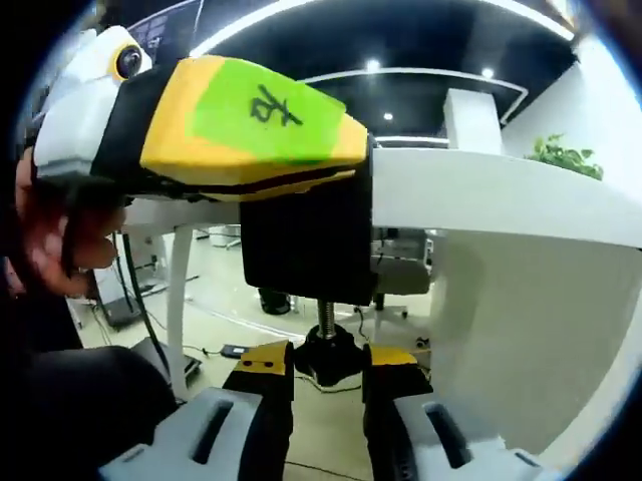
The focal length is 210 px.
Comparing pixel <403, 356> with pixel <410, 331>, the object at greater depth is pixel <410, 331>.
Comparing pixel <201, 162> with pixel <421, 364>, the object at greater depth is pixel <421, 364>.
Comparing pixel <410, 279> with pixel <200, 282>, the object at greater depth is pixel <200, 282>.
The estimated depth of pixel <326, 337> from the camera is 3.7 inches.
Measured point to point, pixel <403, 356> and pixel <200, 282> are 91.6 inches apart.
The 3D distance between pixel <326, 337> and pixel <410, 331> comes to 49.1 inches.
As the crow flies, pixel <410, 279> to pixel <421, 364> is 17.6 inches.
